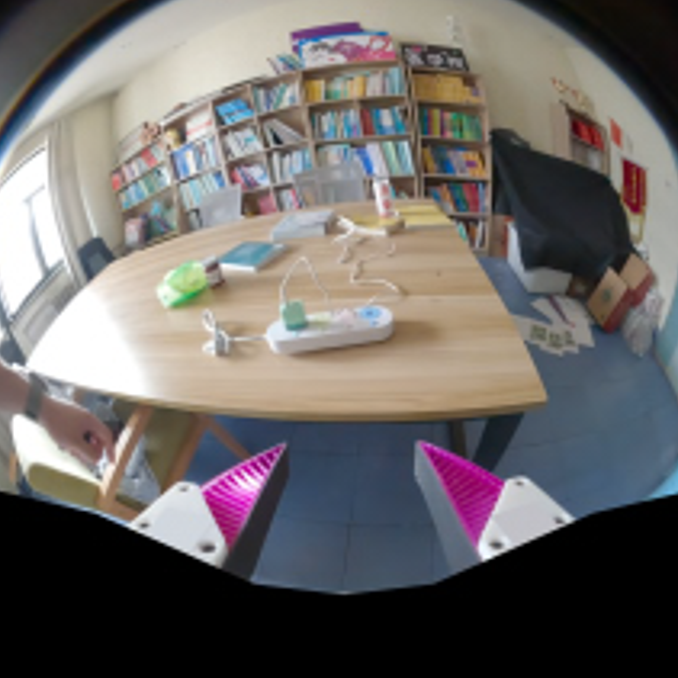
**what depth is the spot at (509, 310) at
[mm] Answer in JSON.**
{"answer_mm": 1621}

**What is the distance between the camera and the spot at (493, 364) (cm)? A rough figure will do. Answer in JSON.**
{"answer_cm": 42}

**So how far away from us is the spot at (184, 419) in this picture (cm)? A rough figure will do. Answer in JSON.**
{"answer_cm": 80}

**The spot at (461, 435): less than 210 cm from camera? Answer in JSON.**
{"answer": true}

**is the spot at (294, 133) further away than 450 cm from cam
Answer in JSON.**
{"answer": false}

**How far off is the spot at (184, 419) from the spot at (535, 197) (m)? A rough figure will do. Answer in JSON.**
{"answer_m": 2.41}

